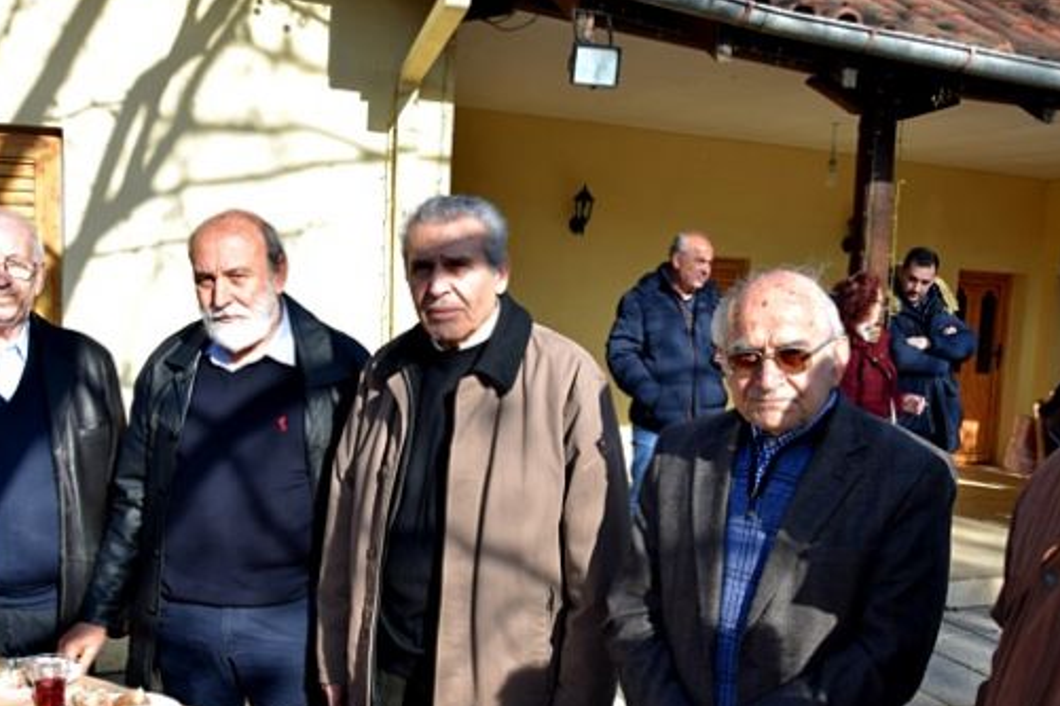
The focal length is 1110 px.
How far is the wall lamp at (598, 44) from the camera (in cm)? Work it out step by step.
Edges: (594, 11), (595, 89)
Physical span ≈ 34.8 cm
Span in pixels = √((595 − 594)² + (89 − 11)²) = 78 px
Distance = focal length × physical span / span in pixels = 1110 × 34.8 / 78 = 495.2 cm
